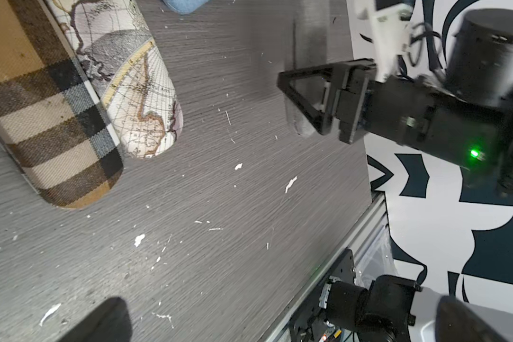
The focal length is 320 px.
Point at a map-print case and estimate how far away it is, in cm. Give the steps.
Position in the image: (105, 44)
Endpoints: (78, 59), (146, 23)
Size in the image = sqrt((146 - 78)^2 + (59 - 23)^2) = 77 px
Physical size ≈ 5.7 cm
Distance from the camera = focal length * physical size / size in the image = 320 * 5.7 / 77 = 23.7 cm
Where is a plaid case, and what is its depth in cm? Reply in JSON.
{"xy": [18, 75], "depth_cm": 18.3}
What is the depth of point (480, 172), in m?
0.254
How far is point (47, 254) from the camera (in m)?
0.229
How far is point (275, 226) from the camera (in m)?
0.447
